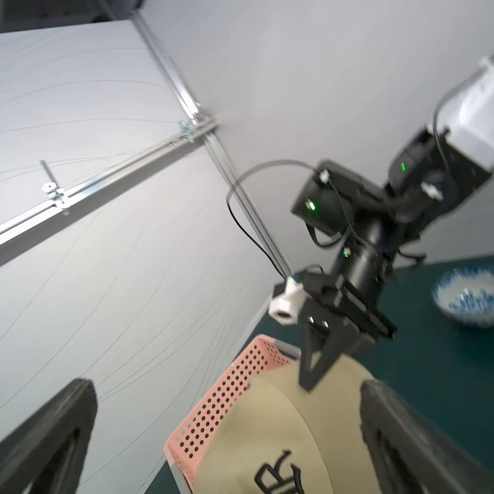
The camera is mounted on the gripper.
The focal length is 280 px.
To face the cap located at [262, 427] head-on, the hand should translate three centimetres right and eighteen centimetres down.
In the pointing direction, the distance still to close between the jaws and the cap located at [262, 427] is ten centimetres.
